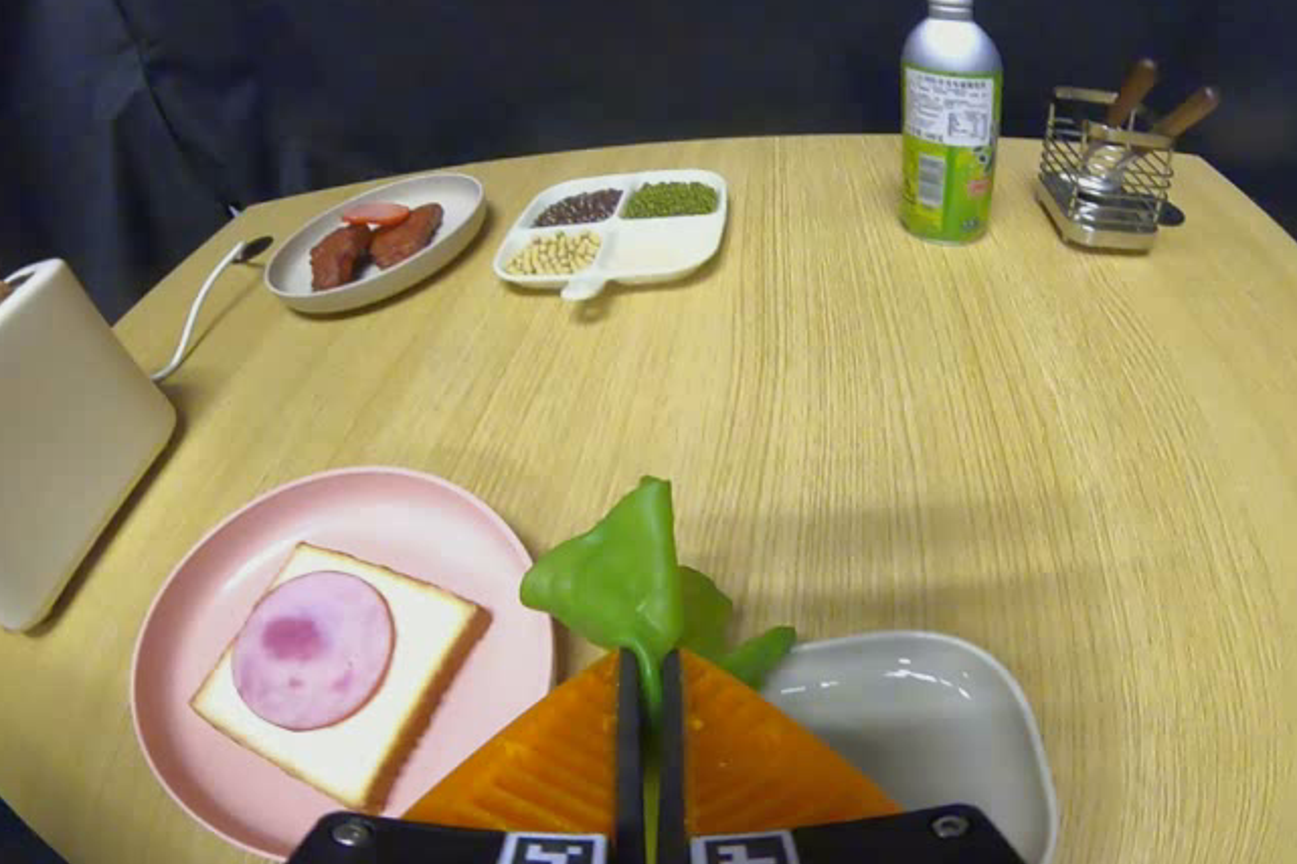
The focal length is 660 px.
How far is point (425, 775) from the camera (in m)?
0.185
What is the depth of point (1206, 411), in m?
0.252
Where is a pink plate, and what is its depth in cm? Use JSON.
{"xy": [387, 516], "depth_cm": 27.5}
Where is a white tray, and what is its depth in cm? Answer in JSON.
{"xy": [658, 247], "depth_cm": 42.4}
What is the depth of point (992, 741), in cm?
16.0
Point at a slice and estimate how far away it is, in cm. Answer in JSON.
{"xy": [342, 753], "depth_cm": 18.1}
